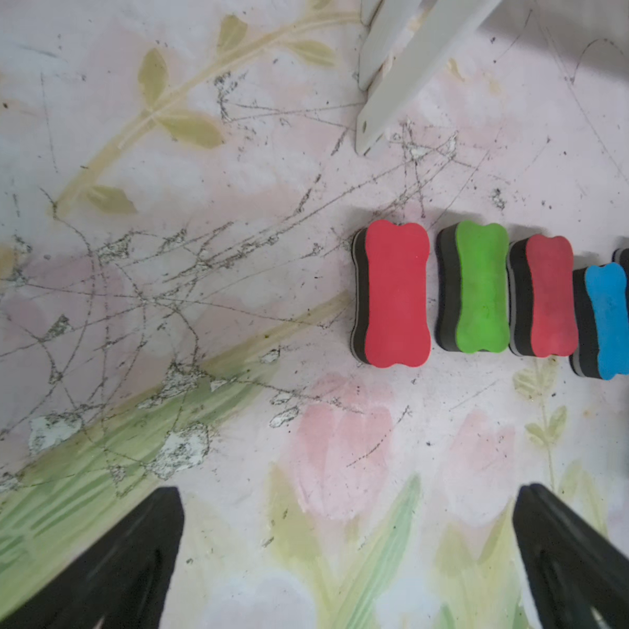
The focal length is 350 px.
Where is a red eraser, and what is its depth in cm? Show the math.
Position in the image: (399, 337)
Opposite edges: (397, 226), (398, 363)
Span in the image = sqrt((398 - 397)^2 + (363 - 226)^2) = 137 px
True span: about 6.7 cm
Distance = focal length * true span / span in the image = 350 * 6.7 / 137 = 17.1 cm
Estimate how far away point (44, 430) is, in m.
0.15
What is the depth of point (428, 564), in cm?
20.6
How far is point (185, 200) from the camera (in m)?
0.17
